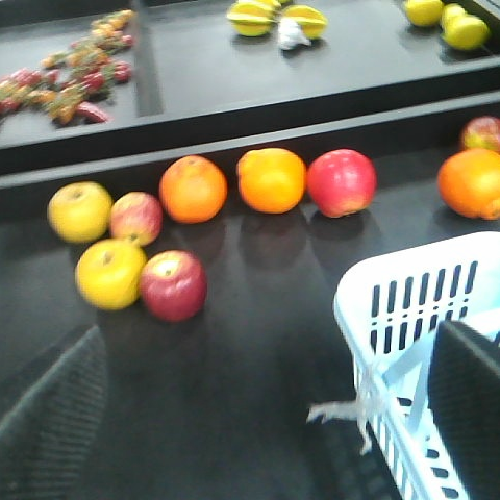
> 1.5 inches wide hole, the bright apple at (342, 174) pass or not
no
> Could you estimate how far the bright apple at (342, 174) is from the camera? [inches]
~26.1 inches
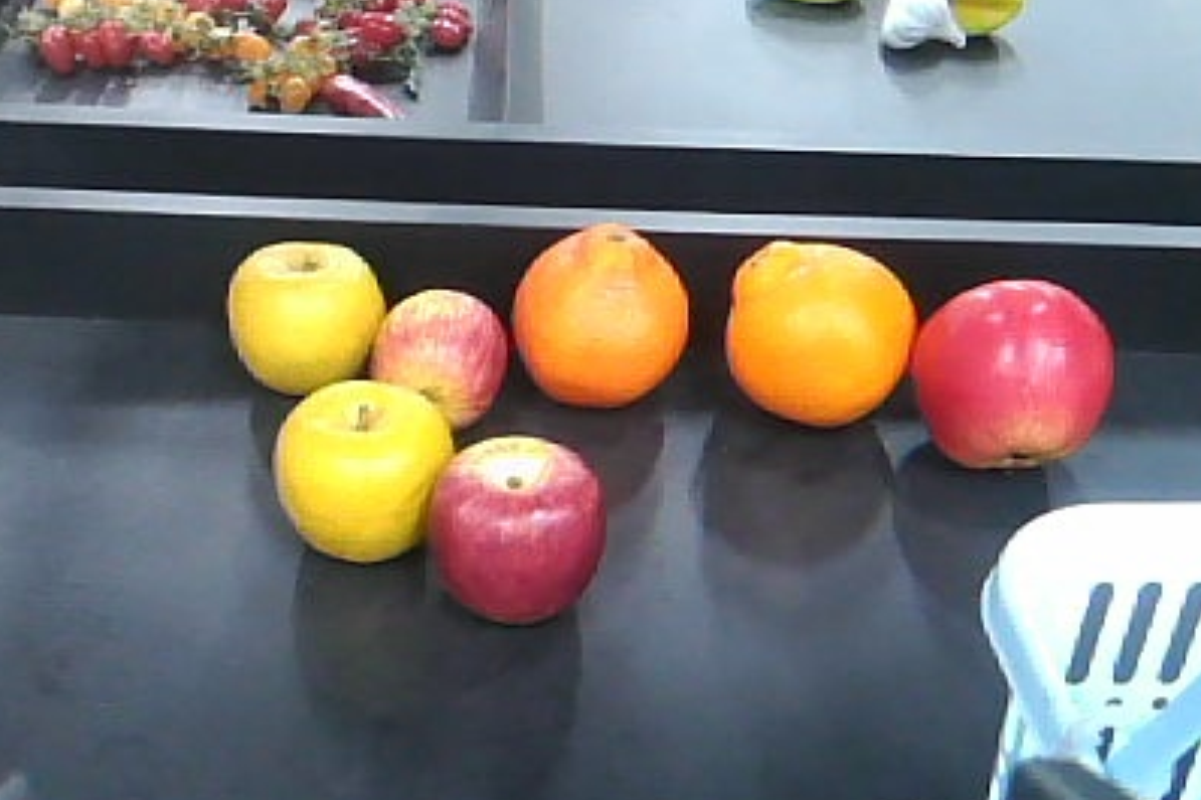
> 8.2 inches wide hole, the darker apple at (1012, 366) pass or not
yes
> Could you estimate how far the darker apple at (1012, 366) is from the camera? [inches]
~27.4 inches
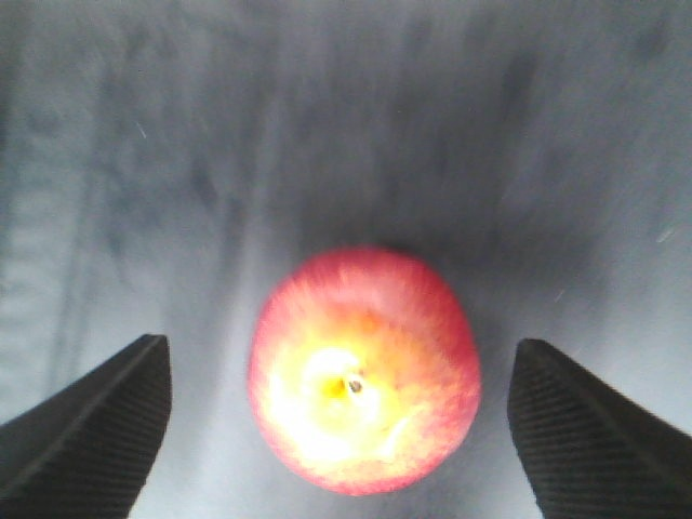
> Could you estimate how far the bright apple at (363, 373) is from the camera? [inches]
~5.7 inches
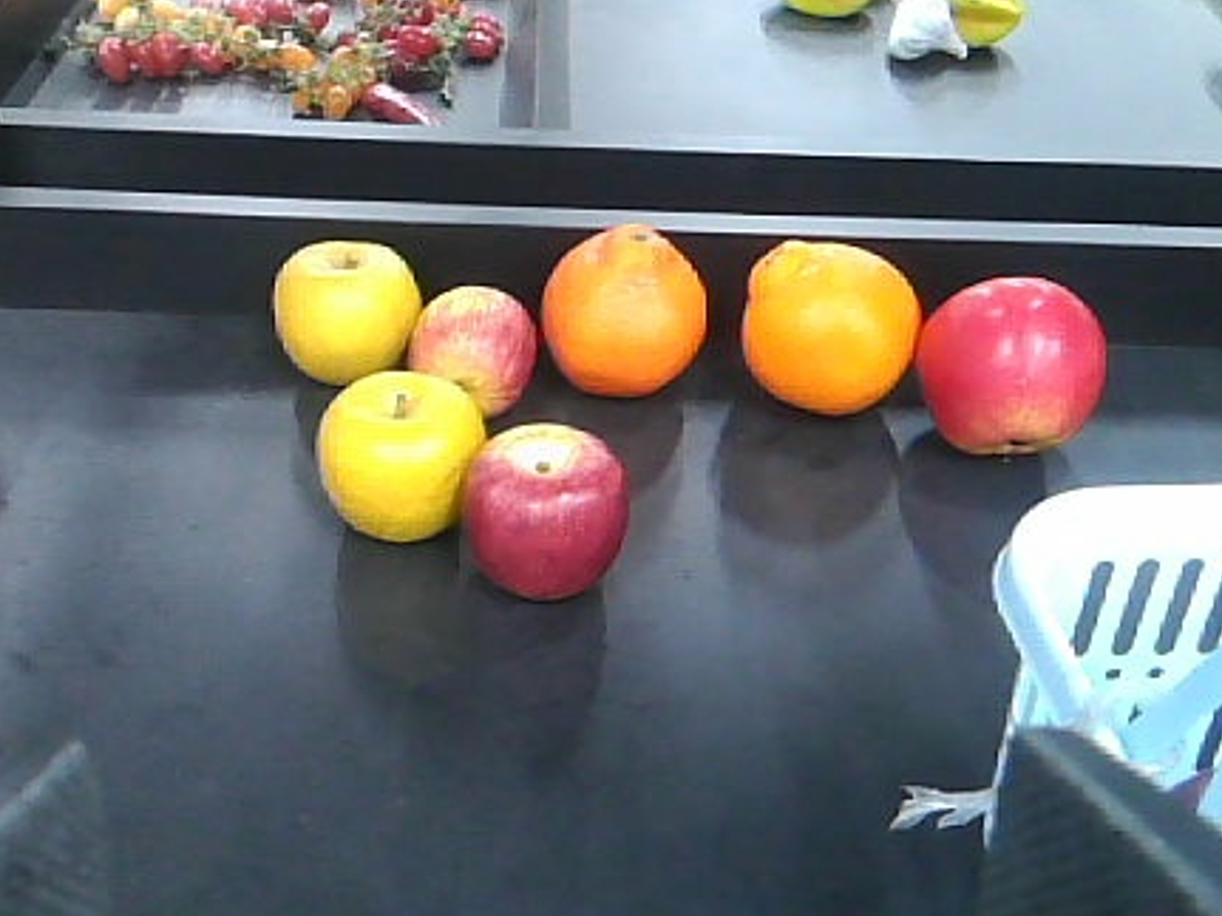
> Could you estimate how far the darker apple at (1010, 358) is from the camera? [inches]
~27.3 inches
